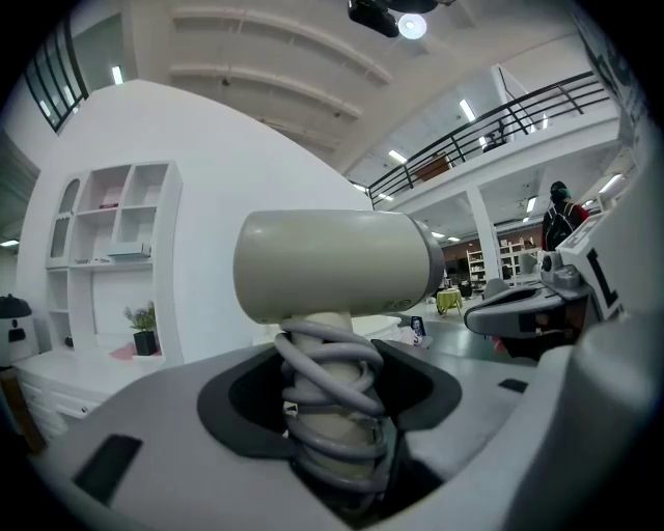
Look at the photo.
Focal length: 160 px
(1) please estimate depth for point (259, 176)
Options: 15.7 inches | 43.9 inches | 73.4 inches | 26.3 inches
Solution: 43.9 inches
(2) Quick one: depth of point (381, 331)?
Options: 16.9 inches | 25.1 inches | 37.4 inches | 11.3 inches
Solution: 37.4 inches
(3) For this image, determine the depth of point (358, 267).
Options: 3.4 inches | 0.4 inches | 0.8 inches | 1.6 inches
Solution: 3.4 inches
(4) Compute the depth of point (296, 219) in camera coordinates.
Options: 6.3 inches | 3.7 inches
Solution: 3.7 inches
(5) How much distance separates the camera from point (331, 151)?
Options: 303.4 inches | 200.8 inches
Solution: 200.8 inches
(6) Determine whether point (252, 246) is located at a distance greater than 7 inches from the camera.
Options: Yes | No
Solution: No
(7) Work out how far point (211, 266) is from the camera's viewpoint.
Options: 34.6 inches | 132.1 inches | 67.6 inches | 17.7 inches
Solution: 34.6 inches
